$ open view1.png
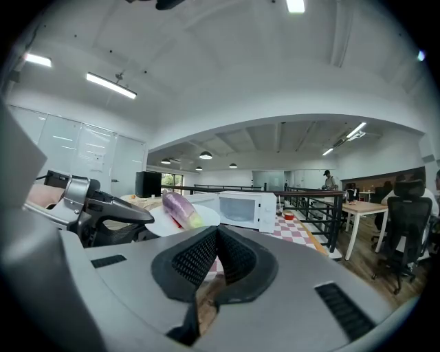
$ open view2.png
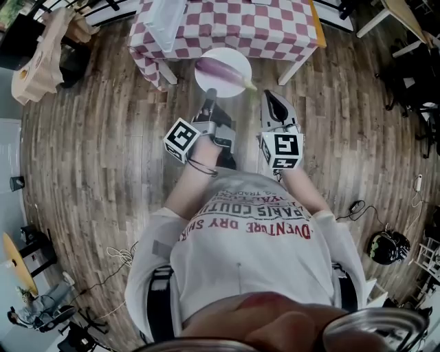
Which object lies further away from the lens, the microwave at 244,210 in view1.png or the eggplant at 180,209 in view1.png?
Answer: the microwave
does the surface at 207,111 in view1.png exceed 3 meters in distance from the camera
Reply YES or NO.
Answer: NO
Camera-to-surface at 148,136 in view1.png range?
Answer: 3.04 meters
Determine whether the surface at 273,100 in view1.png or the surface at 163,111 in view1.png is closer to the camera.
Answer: the surface at 273,100 in view1.png
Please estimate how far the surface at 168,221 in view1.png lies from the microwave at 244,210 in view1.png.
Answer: 0.64 meters
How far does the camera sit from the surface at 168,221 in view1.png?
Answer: 0.19 meters
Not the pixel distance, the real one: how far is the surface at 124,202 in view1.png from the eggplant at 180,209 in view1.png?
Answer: 0.10 meters
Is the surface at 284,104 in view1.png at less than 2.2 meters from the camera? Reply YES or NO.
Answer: YES
